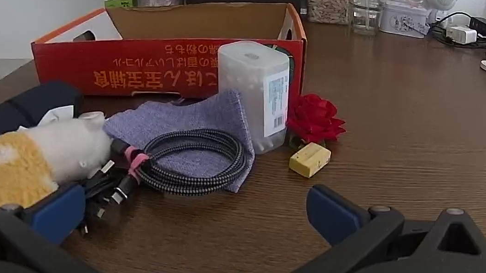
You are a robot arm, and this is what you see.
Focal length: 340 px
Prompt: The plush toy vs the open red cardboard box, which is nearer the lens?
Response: The plush toy.

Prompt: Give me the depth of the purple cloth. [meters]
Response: 0.345 m.

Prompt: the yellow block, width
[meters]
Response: 0.024 m.

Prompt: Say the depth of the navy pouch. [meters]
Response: 0.307 m.

